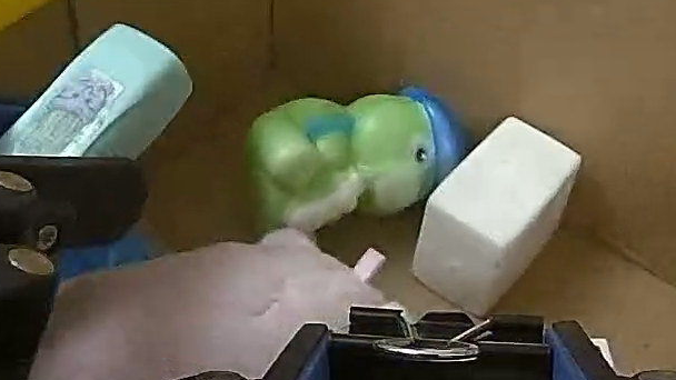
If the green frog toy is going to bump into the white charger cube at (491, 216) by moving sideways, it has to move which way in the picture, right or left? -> right
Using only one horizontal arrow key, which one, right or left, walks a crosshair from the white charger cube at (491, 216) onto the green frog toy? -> left
